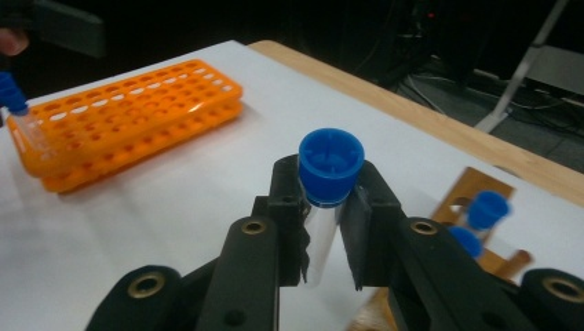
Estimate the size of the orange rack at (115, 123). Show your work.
Actual size ≈ 23.8 cm
Opposite edges: (21, 161), (225, 77)
Apparent size = √((225 − 21)² + (161 − 77)²) = 221 px
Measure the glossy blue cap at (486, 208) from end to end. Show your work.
Actual size ≈ 2.2 cm
Opposite edges: (470, 225), (500, 195)
Apparent size = √((500 − 470)² + (225 − 195)²) = 42 px
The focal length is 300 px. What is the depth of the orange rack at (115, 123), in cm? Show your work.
Distance from the camera = focal length × actual size / apparent size = 300 × 23.8 / 221 = 32.3 cm
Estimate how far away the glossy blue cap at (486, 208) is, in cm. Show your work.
Distance from the camera = focal length × actual size / apparent size = 300 × 2.2 / 42 = 15.7 cm
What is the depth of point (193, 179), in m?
0.33
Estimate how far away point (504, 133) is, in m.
1.46
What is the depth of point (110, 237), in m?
0.28
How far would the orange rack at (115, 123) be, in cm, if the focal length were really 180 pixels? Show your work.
Distance from the camera = focal length × actual size / apparent size = 180 × 23.8 / 221 = 19.4 cm
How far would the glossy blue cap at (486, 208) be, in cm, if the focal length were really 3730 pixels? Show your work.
Distance from the camera = focal length × actual size / apparent size = 3730 × 2.2 / 42 = 195.4 cm
